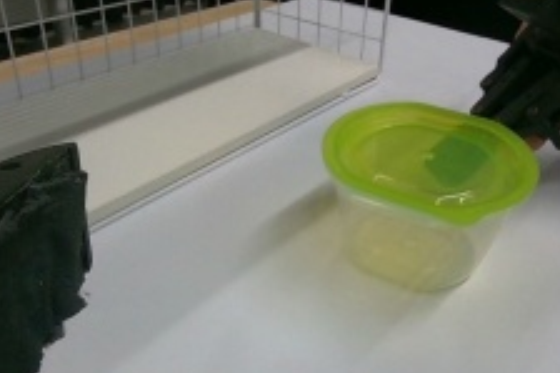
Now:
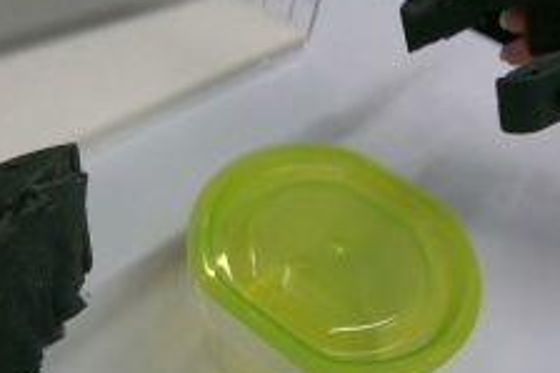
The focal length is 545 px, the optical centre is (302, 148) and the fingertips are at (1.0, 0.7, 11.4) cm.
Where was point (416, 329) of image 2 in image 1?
[493, 189]
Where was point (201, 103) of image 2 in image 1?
[298, 126]
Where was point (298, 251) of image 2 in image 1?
[401, 161]
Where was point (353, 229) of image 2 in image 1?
[434, 144]
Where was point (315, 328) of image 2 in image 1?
[427, 199]
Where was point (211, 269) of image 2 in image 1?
[346, 175]
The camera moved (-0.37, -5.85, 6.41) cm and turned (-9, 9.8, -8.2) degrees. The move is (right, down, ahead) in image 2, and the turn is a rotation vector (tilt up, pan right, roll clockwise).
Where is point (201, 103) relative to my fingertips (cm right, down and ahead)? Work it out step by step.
In image 1: (298, 126)
Lens distortion: small
With the camera's turn undone = (298, 126) rotated by (9, -9.8, 8.2) degrees = (212, 31)
Parallax in y = 31 - 103 = -72 px
Pixels from centre = 31 - 148 = -117 px
Depth = (focal length × move down - pixels from centre × move ahead) / parallax = (545 × (-5.85) - (-117) × 6.41) / (-72) = (-3188.25 - (-749.97)) / (-72) = -2438.28 / (-72) = 33.9 cm
Right of the camera = (x - centre x) × depth / focal length = (201 - 302) × 33.9 / 545 = -6.3 cm
Down from the camera = (y - centre y) × depth / focal length = (103 - 148) × 33.9 / 545 = -2.8 cm
Offset = (right, down, depth) - fingertips = (-6.3, -2.8, 33.9) - (1.0, 0.7, 11.4) = (-7.3, -3.5, 22.5) cm
Between the fingers? no
